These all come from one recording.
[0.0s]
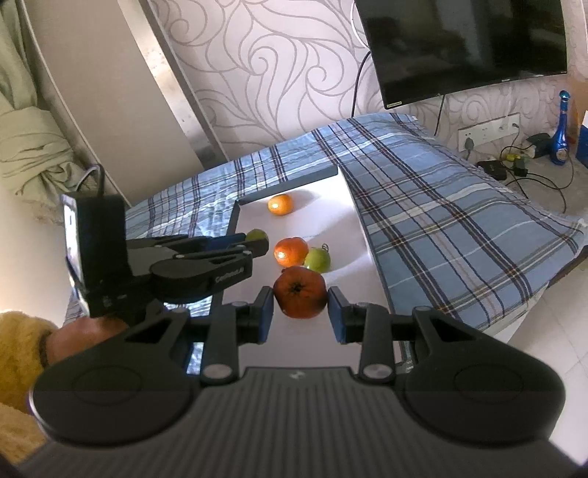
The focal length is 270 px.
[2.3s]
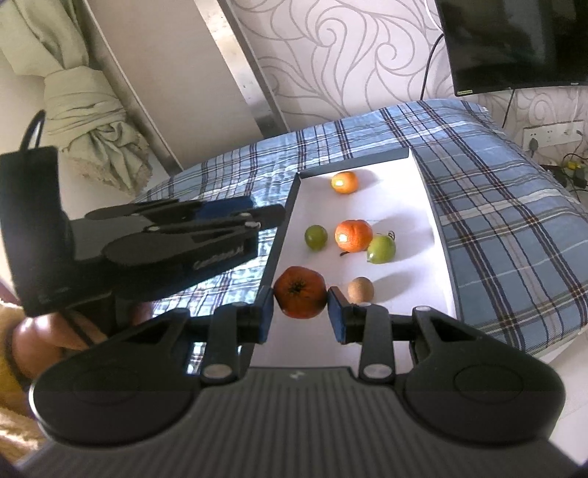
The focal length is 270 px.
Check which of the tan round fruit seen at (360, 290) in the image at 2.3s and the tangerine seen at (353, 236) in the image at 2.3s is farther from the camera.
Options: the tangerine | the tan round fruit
the tangerine
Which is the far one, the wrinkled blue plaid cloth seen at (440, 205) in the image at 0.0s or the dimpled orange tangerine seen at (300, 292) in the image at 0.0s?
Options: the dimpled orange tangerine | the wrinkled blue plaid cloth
the wrinkled blue plaid cloth
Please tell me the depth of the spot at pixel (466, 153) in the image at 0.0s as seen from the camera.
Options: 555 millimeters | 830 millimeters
830 millimeters
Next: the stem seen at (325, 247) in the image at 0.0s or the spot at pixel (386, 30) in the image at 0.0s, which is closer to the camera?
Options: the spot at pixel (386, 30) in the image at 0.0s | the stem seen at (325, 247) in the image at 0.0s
the stem seen at (325, 247) in the image at 0.0s
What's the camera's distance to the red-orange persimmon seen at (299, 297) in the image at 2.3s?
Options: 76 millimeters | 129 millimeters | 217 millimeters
129 millimeters
